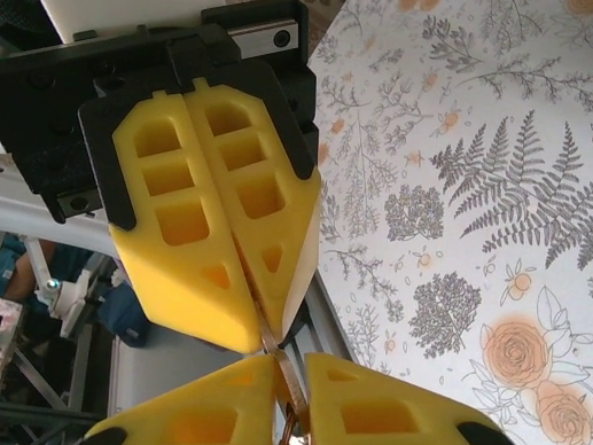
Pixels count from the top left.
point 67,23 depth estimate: 12.5 centimeters
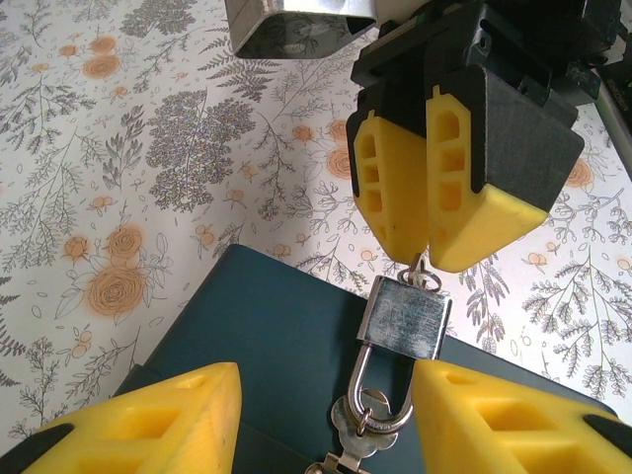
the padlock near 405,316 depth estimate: 13.6 centimeters
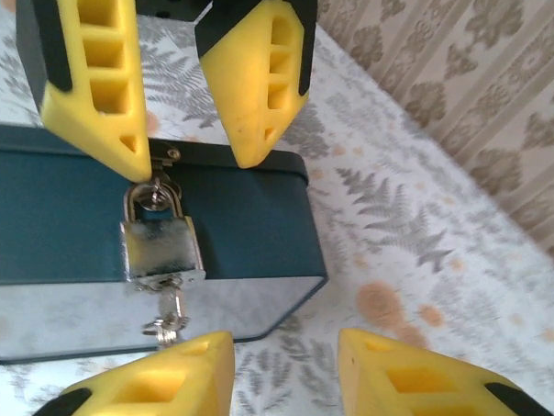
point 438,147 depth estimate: 51.7 centimeters
